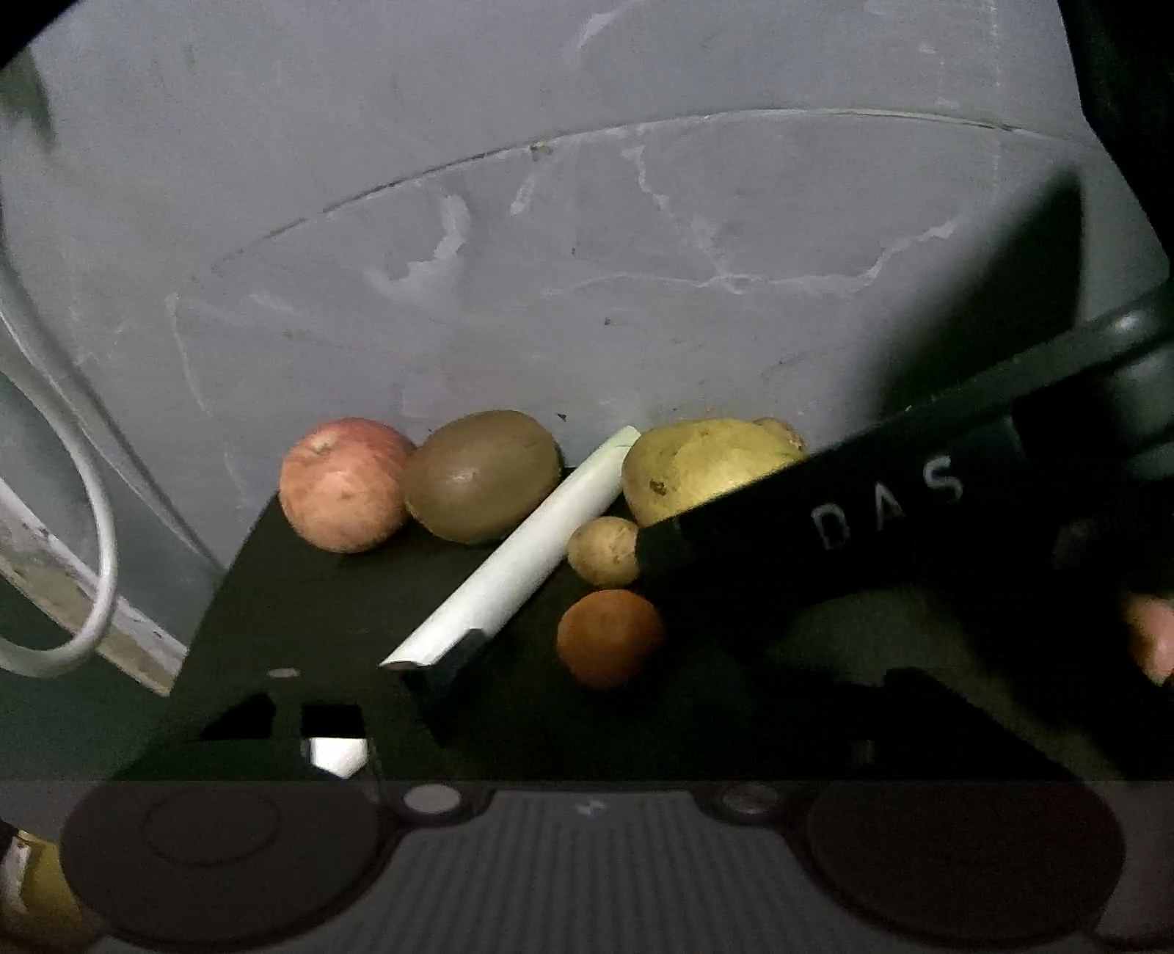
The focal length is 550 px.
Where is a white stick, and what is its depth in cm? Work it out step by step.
Location: (483, 604)
Edge pixels: (504, 541), (543, 580)
Size in pixels = sqrt((543 - 504)**2 + (580 - 541)**2) = 55 px
Actual size ~ 2.0 cm
Distance from the camera = focal length * actual size / size in pixels = 550 * 2.0 / 55 = 20.0 cm
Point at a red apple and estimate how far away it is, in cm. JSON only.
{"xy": [340, 494], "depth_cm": 21.4}
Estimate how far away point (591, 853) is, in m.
0.05
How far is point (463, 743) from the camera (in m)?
0.17
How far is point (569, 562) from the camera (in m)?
0.19
